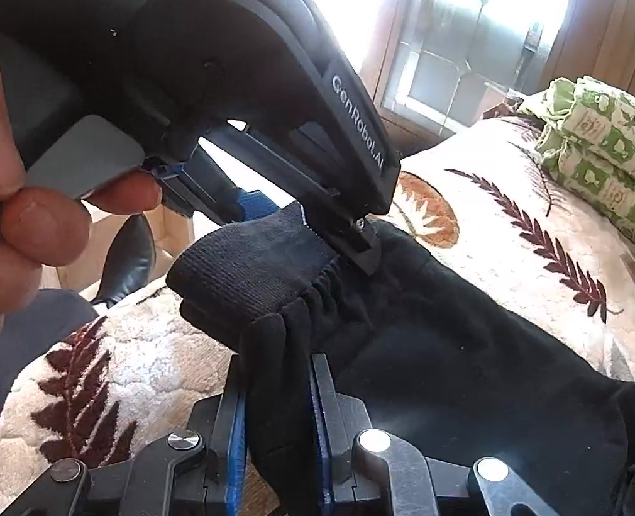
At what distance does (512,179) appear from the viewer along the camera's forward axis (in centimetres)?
40.8

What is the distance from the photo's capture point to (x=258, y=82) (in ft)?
0.238

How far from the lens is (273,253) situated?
0.155 metres

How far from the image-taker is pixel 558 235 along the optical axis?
338 millimetres

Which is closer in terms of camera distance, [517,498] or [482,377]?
[517,498]

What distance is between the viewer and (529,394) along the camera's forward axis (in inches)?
7.05

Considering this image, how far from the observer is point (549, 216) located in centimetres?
36.2

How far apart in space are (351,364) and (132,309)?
0.130 meters

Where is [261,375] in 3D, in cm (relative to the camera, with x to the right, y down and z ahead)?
(-1.9, 4.0, 12.7)

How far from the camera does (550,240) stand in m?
0.329

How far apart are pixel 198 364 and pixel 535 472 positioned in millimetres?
181

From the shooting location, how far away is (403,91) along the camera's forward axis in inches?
51.33

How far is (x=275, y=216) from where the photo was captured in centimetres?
17.0

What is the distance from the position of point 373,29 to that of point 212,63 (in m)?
1.447

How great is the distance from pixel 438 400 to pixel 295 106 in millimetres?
141

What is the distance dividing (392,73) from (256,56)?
1.412 metres

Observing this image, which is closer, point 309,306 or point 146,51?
point 146,51

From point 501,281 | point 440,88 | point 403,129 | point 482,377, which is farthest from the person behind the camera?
point 403,129

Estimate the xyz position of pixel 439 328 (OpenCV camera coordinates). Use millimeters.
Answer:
(60, 34, 179)

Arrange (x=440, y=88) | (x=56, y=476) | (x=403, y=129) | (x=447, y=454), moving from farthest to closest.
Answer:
(x=403, y=129) > (x=440, y=88) > (x=447, y=454) > (x=56, y=476)

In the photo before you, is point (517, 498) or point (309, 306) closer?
point (517, 498)

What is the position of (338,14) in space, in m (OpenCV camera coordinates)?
(0.113, -0.996, 1.366)

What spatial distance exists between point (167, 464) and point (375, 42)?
1.488 meters
